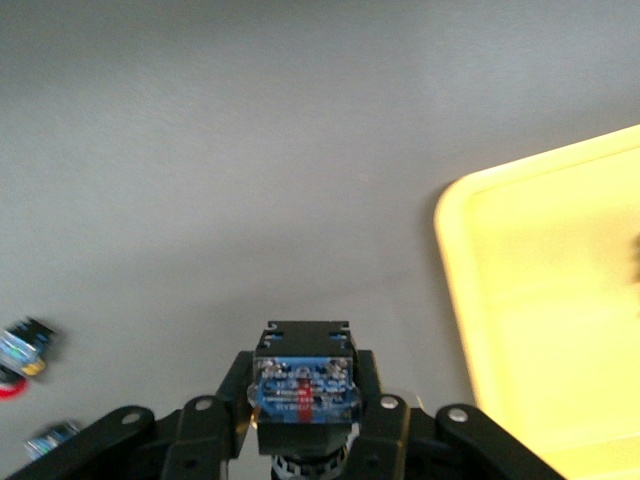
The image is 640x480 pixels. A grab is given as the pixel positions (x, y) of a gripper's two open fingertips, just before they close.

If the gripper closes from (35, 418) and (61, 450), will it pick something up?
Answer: Yes

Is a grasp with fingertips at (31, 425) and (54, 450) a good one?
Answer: Yes

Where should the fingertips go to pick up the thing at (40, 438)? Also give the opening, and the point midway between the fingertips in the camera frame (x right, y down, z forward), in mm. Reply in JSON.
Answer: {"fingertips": [[36, 422], [59, 447]], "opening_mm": 39, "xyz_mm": [-316, 223, 442]}

